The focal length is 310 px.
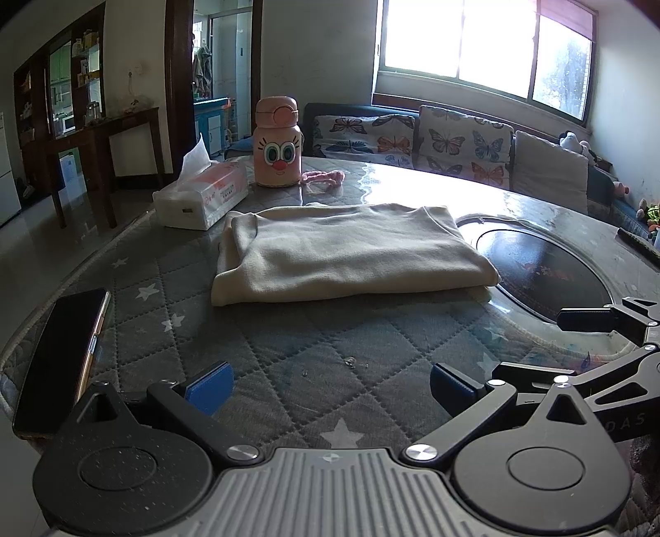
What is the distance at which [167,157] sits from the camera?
7.302 feet

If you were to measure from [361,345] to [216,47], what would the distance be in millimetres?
4509

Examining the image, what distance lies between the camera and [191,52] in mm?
1803

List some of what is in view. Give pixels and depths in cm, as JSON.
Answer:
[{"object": "cream garment", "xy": [346, 252], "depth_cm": 28.6}, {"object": "tissue box", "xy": [202, 197], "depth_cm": 33.4}]

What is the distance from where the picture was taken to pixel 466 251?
0.30 metres

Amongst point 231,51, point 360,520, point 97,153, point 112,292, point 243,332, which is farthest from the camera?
point 231,51

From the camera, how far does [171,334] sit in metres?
0.23

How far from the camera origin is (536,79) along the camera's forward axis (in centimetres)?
183.3

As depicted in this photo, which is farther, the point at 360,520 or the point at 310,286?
the point at 310,286

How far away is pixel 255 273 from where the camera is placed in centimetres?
25.3

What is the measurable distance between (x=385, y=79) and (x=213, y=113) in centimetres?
194.4

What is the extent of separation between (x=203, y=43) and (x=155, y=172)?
2.12 m

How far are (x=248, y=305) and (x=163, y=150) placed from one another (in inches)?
105.78

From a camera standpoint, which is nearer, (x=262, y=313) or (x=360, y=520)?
(x=360, y=520)

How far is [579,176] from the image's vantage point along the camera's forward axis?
1.44m

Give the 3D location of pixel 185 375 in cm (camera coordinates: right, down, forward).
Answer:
(-10.6, 6.2, 19.7)

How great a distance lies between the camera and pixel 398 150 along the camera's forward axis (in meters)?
1.65

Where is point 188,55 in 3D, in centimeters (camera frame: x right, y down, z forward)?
(-121.7, -197.7, 179.9)
